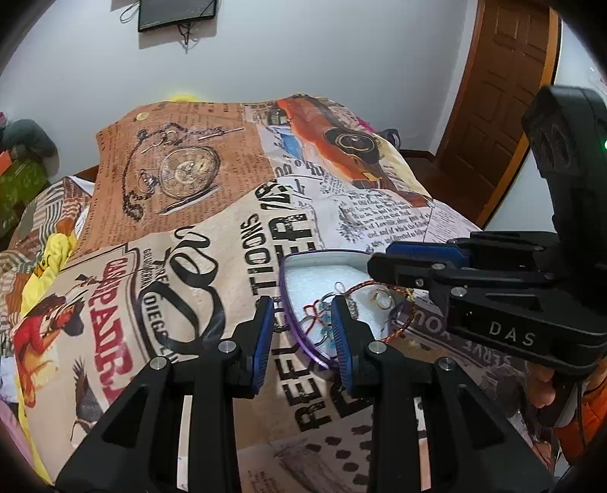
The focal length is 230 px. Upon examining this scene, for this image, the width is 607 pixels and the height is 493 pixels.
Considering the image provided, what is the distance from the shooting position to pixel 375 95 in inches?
51.87

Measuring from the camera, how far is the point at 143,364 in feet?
0.434

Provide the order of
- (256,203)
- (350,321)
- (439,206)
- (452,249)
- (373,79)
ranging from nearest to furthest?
(350,321), (452,249), (256,203), (439,206), (373,79)

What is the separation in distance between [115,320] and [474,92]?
2.230 m

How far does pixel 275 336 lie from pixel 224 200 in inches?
10.71

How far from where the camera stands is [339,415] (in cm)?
11.8

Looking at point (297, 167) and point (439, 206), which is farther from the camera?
point (297, 167)

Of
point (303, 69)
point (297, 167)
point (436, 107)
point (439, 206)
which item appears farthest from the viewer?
point (436, 107)

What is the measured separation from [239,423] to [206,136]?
500mm

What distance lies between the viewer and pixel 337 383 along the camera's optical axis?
13.7 cm

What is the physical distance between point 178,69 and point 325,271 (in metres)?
1.290

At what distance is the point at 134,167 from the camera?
0.348 metres

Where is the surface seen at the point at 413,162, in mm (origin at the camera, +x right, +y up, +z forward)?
(964, 718, 1810)

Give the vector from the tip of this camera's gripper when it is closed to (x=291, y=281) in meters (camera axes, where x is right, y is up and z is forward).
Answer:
(-0.009, 0.008, 0.039)

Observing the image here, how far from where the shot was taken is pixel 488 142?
1.245m

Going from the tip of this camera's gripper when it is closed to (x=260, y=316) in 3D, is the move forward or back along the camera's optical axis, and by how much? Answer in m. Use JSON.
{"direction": "back", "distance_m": 0.029}

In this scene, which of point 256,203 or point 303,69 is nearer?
point 256,203

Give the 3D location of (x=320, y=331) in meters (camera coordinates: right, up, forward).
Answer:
(0.011, -0.056, 0.142)

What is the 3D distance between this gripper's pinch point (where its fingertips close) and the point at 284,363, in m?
0.048

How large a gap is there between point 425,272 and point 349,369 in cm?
6.9

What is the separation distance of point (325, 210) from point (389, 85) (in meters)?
1.591

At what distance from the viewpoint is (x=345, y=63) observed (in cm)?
108.8

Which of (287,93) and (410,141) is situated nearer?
(287,93)

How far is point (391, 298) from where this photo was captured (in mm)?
160

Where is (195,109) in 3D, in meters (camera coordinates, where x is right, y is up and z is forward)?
(-0.296, 0.368, 0.511)

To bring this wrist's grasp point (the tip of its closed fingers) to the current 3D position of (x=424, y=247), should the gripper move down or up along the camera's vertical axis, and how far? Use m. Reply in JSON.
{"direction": "up", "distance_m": 0.033}

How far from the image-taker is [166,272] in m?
0.191
